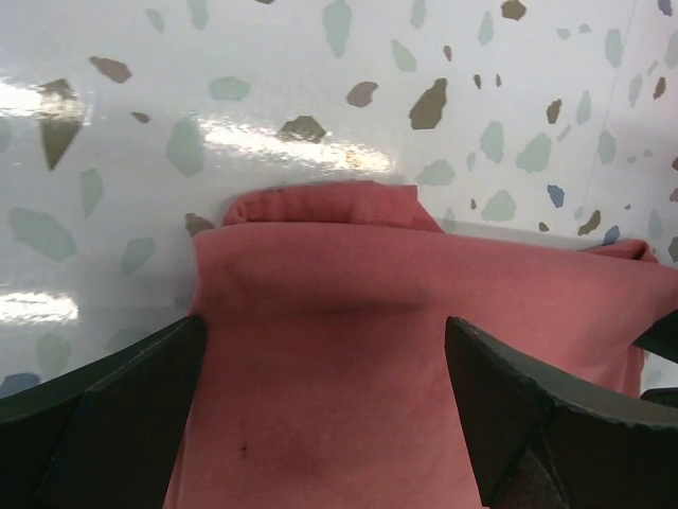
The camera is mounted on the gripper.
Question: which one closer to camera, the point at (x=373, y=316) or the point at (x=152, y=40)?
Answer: Looks like the point at (x=152, y=40).

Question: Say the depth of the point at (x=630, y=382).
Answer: Estimated at 0.255 m.

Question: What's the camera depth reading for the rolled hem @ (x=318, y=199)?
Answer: I'd say 0.154 m.

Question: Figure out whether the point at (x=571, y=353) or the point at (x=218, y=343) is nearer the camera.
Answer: the point at (x=218, y=343)

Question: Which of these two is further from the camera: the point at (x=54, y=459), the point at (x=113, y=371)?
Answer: That's the point at (x=113, y=371).

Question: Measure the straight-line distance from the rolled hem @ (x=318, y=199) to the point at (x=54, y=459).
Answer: Somewhere around 0.108 m.

